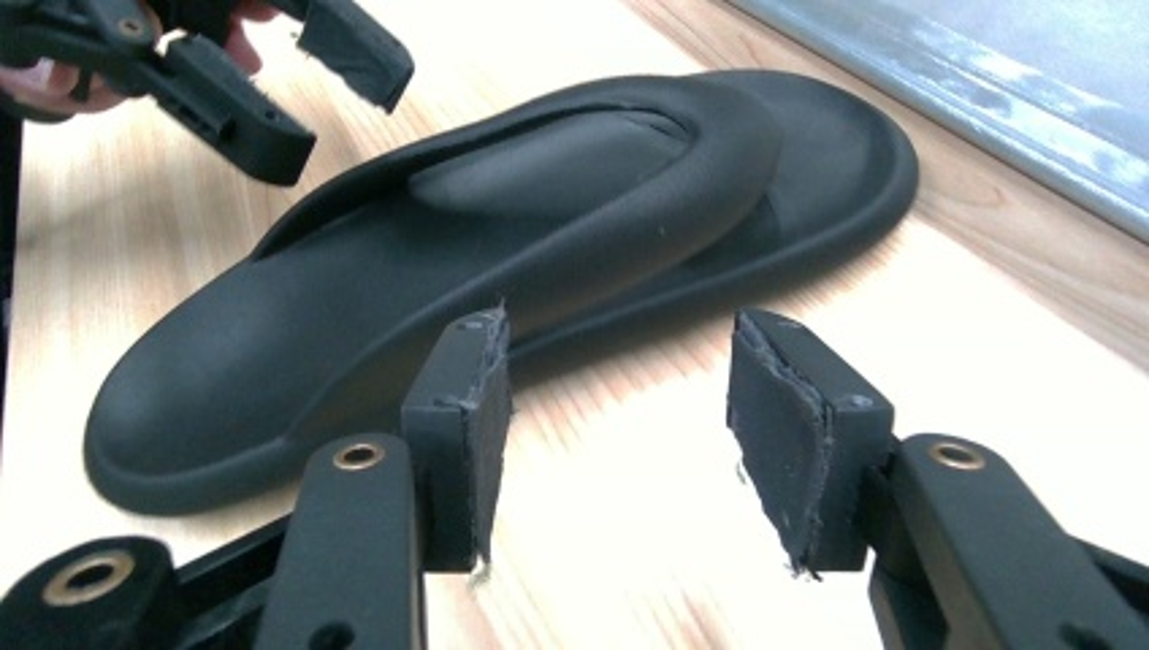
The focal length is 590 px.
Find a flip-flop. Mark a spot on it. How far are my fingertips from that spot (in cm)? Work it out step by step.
Where the fingertips would meet: pixel (619, 358), depth ~ 11.2 cm
Flip-flop: pixel (643, 193), depth ~ 15.3 cm
Forward = object depth - fingertip depth = 15.3 - 11.2 = 4.1 cm
Right of the fingertips ~ 0.9 cm
Down from the fingertips ~ -4.0 cm
Total distance = sqrt(forward**2 + right**2 + down**2) = sqrt(4.1**2 + 0.9**2 + (-4.0)**2) = 5.8 cm
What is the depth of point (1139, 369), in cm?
16.1
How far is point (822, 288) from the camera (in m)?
0.19
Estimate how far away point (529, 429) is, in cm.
18.4
